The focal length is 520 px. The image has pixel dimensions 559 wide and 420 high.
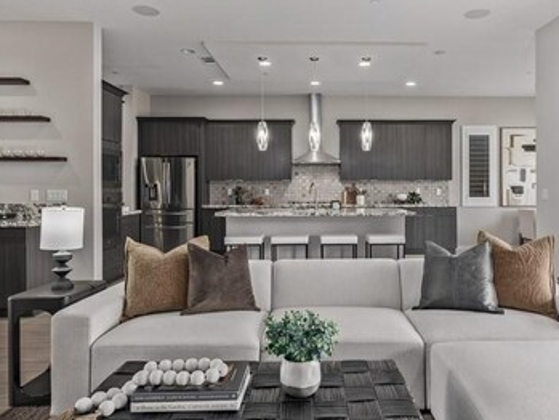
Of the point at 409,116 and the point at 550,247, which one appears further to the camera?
the point at 409,116

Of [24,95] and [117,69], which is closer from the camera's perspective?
[24,95]

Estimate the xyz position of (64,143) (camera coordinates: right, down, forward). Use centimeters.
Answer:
(-213, -68, 548)

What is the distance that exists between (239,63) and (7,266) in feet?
11.6

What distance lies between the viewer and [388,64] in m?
6.84

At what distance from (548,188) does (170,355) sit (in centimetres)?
429

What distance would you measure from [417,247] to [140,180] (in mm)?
4794

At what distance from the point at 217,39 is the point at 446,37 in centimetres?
256

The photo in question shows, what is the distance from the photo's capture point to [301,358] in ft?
6.28

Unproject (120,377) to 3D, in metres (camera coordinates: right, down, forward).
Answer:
(-0.62, 0.66, 2.20)

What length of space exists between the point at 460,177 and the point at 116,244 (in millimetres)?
5960

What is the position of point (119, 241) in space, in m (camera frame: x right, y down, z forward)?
(-2.00, 0.38, 6.91)

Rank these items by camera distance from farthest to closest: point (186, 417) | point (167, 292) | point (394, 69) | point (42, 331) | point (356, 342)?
point (394, 69)
point (42, 331)
point (167, 292)
point (356, 342)
point (186, 417)

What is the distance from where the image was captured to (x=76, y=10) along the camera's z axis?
5062 mm

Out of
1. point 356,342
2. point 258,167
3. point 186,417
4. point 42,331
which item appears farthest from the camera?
point 258,167

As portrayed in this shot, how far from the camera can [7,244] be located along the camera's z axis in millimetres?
5317

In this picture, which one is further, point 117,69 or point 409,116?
point 409,116

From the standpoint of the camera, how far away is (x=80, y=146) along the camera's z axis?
5456 millimetres

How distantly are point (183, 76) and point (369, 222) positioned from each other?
3732 mm

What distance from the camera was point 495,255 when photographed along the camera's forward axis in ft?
10.3

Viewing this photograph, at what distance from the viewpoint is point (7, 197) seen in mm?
5597

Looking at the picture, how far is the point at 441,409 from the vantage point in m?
2.41

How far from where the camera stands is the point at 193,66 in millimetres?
7236
